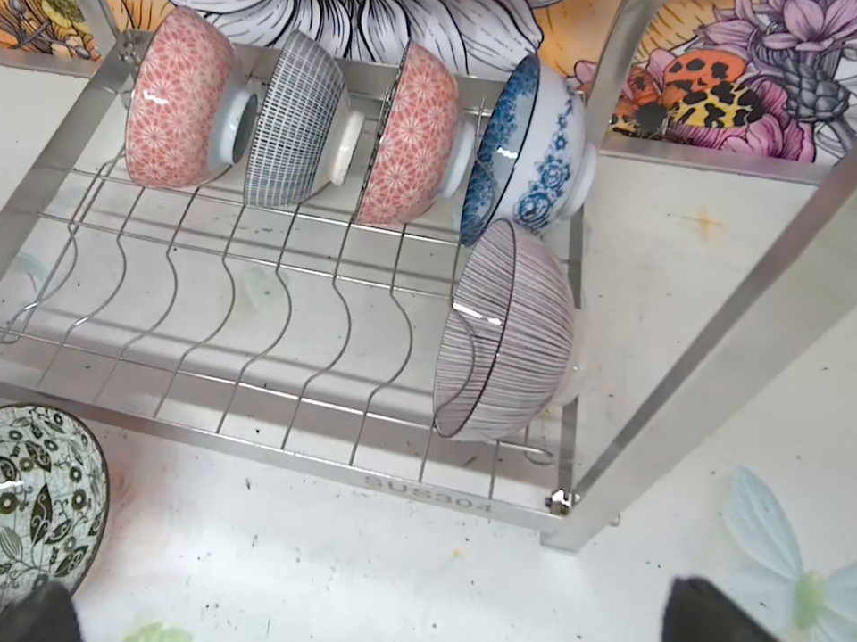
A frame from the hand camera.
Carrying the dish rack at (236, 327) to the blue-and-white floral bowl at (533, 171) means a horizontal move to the right in the frame.
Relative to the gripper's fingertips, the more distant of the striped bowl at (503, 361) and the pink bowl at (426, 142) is the pink bowl.
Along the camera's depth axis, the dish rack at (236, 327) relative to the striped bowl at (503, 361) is farther.
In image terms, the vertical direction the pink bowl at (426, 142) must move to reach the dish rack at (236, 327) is down.
